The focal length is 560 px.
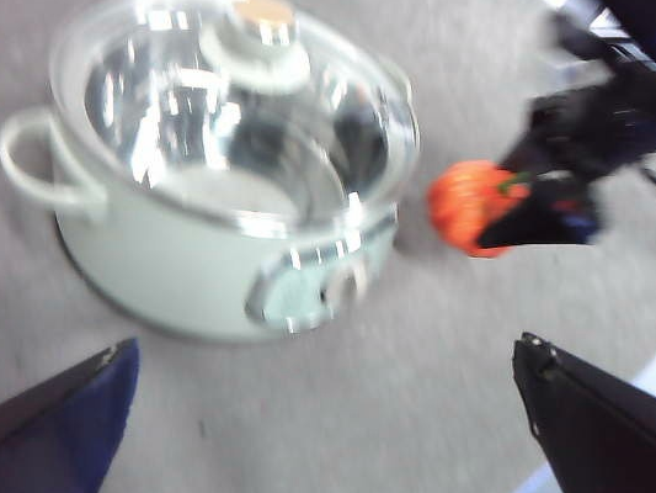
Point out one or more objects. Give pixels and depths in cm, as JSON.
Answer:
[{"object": "pot", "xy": [216, 180], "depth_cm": 50.4}]

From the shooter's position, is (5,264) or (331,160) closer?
(5,264)

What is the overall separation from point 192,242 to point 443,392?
239mm

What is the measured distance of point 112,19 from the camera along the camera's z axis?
38.1cm

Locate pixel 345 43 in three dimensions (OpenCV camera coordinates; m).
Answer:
(0.014, -0.164, 0.450)

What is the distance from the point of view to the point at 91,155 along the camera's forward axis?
11.99 inches

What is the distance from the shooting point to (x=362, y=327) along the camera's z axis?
455mm

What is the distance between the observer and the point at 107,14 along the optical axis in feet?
1.248

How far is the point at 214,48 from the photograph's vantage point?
34.0cm

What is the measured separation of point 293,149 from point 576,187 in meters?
0.234

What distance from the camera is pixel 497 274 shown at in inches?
21.16

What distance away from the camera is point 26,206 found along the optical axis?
17.12 inches

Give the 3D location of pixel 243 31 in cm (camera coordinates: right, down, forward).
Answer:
(-4.9, -12.5, 32.4)

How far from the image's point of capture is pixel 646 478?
0.089 metres

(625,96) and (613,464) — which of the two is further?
(625,96)

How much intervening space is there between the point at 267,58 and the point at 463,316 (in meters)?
0.282

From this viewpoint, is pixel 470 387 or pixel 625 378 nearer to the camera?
pixel 470 387

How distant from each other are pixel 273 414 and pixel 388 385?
0.307 ft
